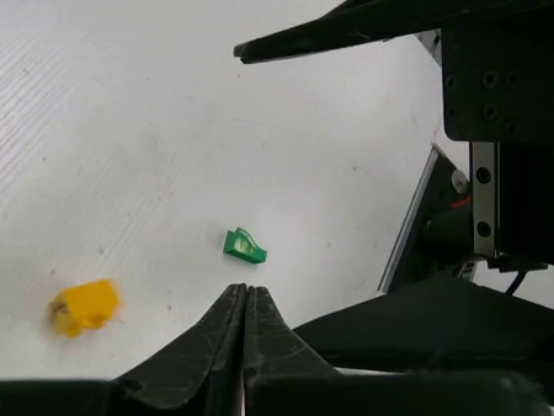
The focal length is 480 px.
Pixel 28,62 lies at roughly 12.8 inches from the camera.
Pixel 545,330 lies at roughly 5.4 inches from the camera.
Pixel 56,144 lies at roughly 12.8 inches from the camera.
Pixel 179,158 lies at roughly 14.9 inches from the camera.
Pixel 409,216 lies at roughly 20.7 inches from the camera.
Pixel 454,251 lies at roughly 19.5 inches from the camera.
